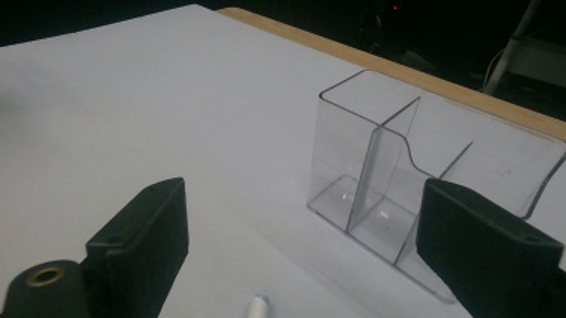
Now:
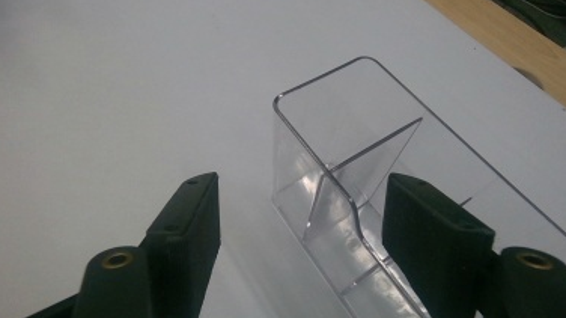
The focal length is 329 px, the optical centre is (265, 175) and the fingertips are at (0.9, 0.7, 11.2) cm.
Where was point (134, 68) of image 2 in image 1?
[152, 133]
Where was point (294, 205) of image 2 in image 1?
[333, 205]
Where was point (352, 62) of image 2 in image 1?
[361, 72]
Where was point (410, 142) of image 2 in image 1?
[417, 111]
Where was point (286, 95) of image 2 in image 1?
[327, 91]
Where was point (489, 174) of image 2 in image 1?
[485, 116]
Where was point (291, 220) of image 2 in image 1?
[331, 218]
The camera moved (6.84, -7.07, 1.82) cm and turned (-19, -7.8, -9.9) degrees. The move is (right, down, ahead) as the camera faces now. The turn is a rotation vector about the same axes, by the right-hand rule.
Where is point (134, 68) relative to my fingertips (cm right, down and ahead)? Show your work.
In image 1: (152, 133)
Lens distortion: small
Without the rotation = (152, 133) rotated by (19, 7.8, 9.9) degrees = (210, 0)
Parallax in x = 210 − 134 = 76 px
Pixels from centre = 210 − 265 = -55 px
Depth = (focal length × move right − pixels from centre × move ahead) ÷ parallax = (329 × 6.84 − (-55) × 1.82) ÷ 76 = (2250.36 − (-100.1)) ÷ 76 = 2350.46 ÷ 76 = 30.9 cm
Right of the camera ≈ -12.4 cm
Down from the camera ≈ -10.2 cm
From the fingertips = (right, down, depth) − fingertips = (-12.4, -10.2, 30.9) − (0.9, 0.7, 11.2) = (-13.3, -10.9, 19.7) cm
Would closing now pinch that exact spot? no
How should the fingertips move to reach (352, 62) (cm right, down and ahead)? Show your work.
In image 1: (361, 72)
Lens distortion: small
Without the rotation = (361, 72) rotated by (19, 7.8, 9.9) degrees = (467, -50)
Parallax in x = 467 − 352 = 115 px
Pixels from centre = 467 − 265 = 202 px
Depth = (focal length × move right − pixels from centre × move ahead) ÷ parallax = (329 × 6.84 − 202 × 1.82) ÷ 115 = (2250.36 − 367.64) ÷ 115 = 1882.72 ÷ 115 = 16.4 cm
Right of the camera = (x − centre x) × depth ÷ focal length = (352 − 265) × 16.4 ÷ 329 = 4.3 cm
Down from the camera = (y − centre y) × depth ÷ focal length = (62 − 175) × 16.4 ÷ 329 = -5.6 cm
From the fingertips = (right, down, depth) − fingertips = (4.3, -5.6, 16.4) − (0.9, 0.7, 11.2) = (3.4, -6.3, 5.2) cm
Would closing now pinch that exact spot? no
